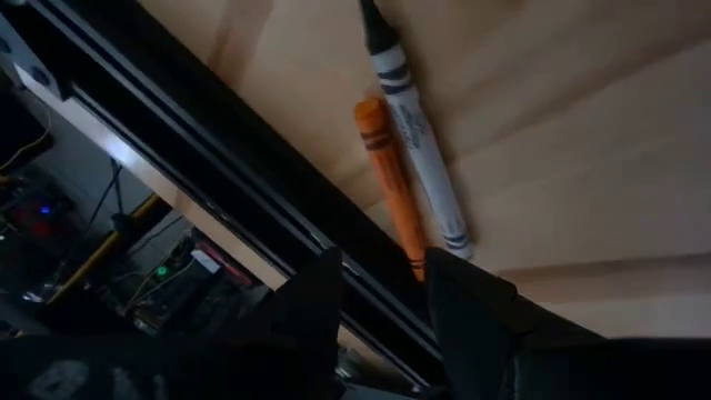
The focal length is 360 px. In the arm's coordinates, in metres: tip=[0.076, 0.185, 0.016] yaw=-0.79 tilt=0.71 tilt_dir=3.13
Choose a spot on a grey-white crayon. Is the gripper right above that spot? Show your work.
Grey-white crayon: pixel (413, 140)
Where the gripper would land: (426, 210)
Error right in the picture: about -0.007 m
Error up in the picture: about 0.028 m
Picture right, in the arm's axes = (cos(yaw), sin(yaw)) = (cos(-0.79), sin(-0.79)) = (0.704, -0.710)
Picture up, in the arm's axes = (-sin(yaw), cos(yaw)) = (0.710, 0.704)
Move = error right * picture right + error up * picture up = -0.007 * (0.704, -0.710) + 0.028 * (0.710, 0.704) = (0.015, 0.025) m
Goal = tip + move = (0.076, 0.185) + (0.015, 0.025) = (0.091, 0.210) m
Length of the move = sqrt(0.015^2 + 0.025^2) = 0.029 m
Lined up (within 0.02 m)? 0.029 >= 0.02, so no
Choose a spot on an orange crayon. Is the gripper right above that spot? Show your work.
Orange crayon: pixel (388, 182)
Where the gripper would land: (426, 210)
Error right in the picture: about -0.013 m
Error up in the picture: about 0.009 m
Picture right, in the arm's axes = (cos(yaw), sin(yaw)) = (cos(-0.79), sin(-0.79)) = (0.704, -0.710)
Picture up, in the arm's axes = (-sin(yaw), cos(yaw)) = (0.710, 0.704)
Move = error right * picture right + error up * picture up = -0.013 * (0.704, -0.710) + 0.009 * (0.710, 0.704) = (-0.003, 0.016) m
Goal = tip + move = (0.076, 0.185) + (-0.003, 0.016) = (0.073, 0.201) m
Length of the move = sqrt((-0.003)^2 + 0.016^2) = 0.016 m
Lined up (within 0.02 m)? 0.016 < 0.02, so yes
